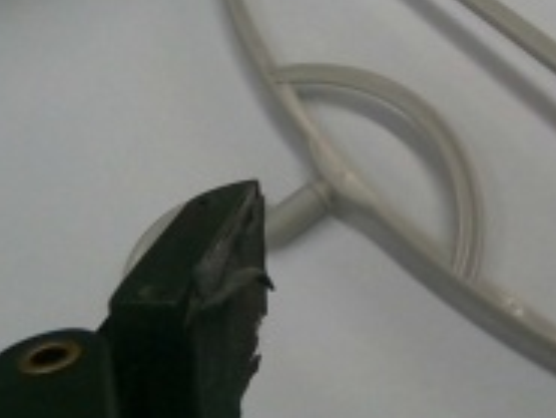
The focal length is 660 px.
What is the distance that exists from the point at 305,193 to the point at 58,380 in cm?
18.6

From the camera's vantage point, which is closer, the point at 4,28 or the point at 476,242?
the point at 476,242

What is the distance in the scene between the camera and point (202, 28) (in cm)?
30.9

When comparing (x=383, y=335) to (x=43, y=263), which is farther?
(x=43, y=263)

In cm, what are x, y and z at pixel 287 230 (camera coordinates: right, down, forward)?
(0.5, 0.8, 24.7)

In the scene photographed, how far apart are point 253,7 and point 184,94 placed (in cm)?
5.7

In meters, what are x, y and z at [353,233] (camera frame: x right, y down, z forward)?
(0.029, 0.009, 0.244)

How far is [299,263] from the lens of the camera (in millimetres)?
242

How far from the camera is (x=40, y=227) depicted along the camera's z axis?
0.886 feet

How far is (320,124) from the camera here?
0.27 metres

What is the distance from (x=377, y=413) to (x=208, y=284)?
150 millimetres

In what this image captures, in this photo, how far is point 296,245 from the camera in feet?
0.81

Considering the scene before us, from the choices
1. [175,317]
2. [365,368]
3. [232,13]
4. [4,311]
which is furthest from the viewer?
[232,13]

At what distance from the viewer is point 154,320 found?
0.07 m

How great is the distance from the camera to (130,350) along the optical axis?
7.3 cm

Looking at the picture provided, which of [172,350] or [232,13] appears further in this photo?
[232,13]

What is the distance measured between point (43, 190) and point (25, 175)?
12 millimetres

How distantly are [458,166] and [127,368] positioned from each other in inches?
7.72

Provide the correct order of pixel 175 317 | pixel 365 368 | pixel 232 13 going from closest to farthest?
pixel 175 317 → pixel 365 368 → pixel 232 13

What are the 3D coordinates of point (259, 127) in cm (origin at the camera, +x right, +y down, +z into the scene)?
(-0.6, -3.4, 27.5)

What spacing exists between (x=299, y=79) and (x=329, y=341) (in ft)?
0.38

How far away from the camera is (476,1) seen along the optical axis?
288mm

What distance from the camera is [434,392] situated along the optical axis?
211 mm
